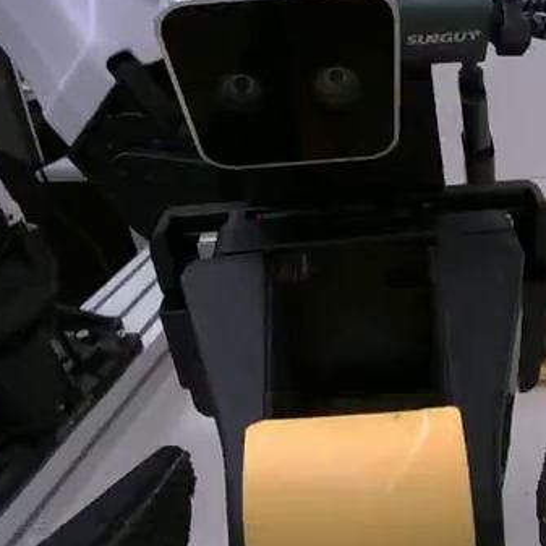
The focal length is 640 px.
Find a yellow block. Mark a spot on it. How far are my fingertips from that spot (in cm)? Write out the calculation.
Where the fingertips would meet: pixel (371, 478), depth ≈ 9.5 cm
Yellow block: pixel (355, 501), depth ≈ 8.5 cm
Forward = object depth - fingertip depth = 8.5 - 9.5 = -1.0 cm
Right of the fingertips ≈ -0.2 cm
Down from the fingertips ≈ 0.0 cm
Distance = sqrt(forward^2 + right^2 + down^2) = sqrt((-1.0)^2 + (-0.2)^2 + 0.0^2) = 1.0 cm
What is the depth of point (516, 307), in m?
0.131
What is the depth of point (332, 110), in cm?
11.9
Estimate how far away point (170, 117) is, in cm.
24.3
